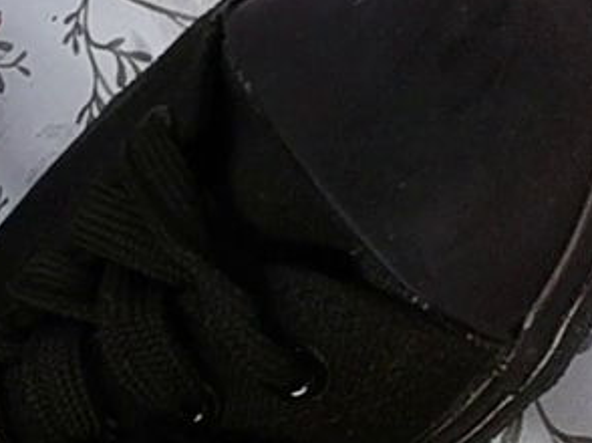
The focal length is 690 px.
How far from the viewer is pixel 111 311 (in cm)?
9.0

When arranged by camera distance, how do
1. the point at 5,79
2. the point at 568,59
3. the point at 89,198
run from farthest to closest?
the point at 5,79, the point at 89,198, the point at 568,59

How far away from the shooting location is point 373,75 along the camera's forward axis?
8.7 centimetres

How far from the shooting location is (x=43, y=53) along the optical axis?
172mm

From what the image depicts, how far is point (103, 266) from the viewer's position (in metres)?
0.10

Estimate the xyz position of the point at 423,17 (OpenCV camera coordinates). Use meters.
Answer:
(0.017, -0.026, 0.086)

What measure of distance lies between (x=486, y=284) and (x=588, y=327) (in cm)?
2.1

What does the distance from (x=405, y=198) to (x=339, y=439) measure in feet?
0.11

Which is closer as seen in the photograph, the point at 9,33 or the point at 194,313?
the point at 194,313

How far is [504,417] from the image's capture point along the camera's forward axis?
0.09 meters

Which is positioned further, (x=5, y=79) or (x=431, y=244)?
(x=5, y=79)

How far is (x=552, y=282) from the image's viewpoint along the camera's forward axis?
0.08m

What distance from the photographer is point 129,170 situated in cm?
9.7

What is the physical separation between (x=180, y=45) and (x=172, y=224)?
0.111 ft

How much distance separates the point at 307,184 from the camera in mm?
87

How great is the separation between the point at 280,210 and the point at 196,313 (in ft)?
0.06

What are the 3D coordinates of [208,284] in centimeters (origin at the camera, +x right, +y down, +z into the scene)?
(-1.1, 0.8, 8.7)

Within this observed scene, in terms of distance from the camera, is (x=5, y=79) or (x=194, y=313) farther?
(x=5, y=79)

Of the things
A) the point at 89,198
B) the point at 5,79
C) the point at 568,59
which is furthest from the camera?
the point at 5,79

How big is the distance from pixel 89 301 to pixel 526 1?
2.80 inches

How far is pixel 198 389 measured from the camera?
86 mm

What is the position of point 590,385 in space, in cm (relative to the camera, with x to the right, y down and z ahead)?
(5.0, 2.9, 10.8)

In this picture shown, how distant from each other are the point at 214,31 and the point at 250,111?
0.02 m
